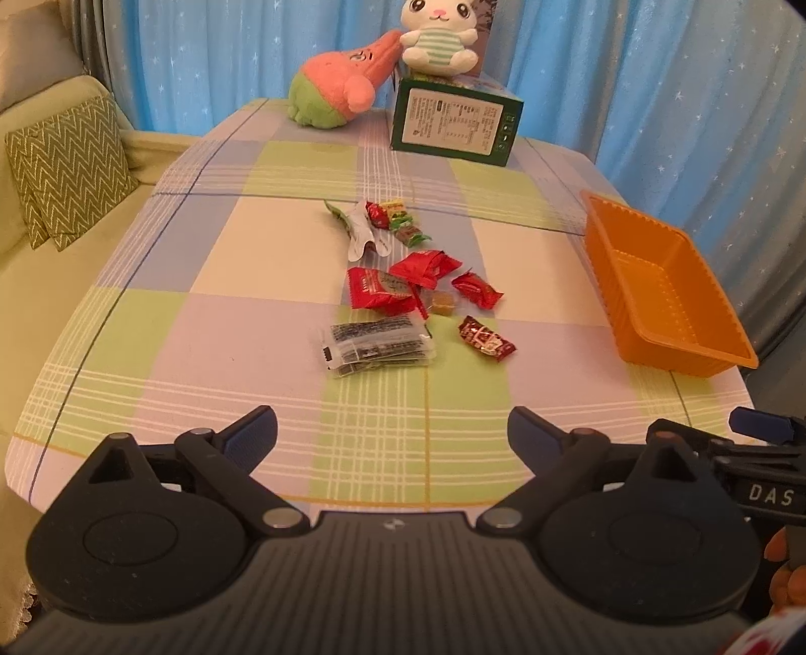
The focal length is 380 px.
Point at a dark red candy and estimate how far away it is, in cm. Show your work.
Pixel: (486, 339)
Edges: (460, 324), (508, 356)
Span in the image = √((508 − 460)² + (356 − 324)²) = 58 px
Actual span ≈ 5.1 cm
Distance from the camera = focal length × actual span ÷ span in the image = 380 × 5.1 ÷ 58 = 33.4 cm
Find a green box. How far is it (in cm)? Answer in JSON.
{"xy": [456, 126], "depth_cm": 54.4}
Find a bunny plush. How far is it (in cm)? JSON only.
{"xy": [438, 37], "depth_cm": 46.4}
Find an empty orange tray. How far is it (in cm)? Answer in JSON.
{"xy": [670, 298], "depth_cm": 43.6}
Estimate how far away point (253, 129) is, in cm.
57.8
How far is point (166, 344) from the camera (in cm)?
28.1
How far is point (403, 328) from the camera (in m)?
0.303
